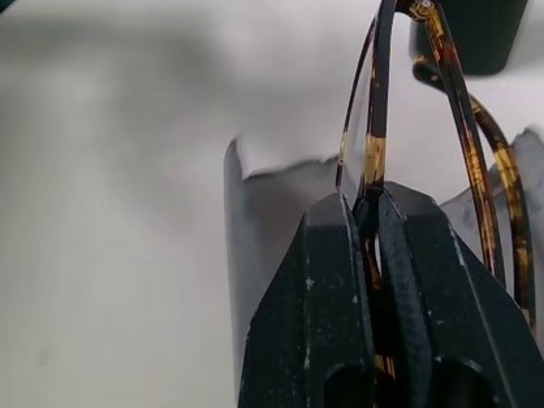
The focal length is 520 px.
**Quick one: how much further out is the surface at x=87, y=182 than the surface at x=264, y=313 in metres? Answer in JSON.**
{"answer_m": 0.155}

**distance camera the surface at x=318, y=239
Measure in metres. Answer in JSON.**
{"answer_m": 0.073}

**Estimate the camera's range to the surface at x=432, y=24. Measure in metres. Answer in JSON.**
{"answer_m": 0.104}

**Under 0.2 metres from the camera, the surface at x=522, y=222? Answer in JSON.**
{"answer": true}

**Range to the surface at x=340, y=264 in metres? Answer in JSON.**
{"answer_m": 0.069}

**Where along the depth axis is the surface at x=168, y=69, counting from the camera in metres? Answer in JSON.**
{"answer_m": 0.299}

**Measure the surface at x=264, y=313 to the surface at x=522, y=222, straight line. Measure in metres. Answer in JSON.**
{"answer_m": 0.067}

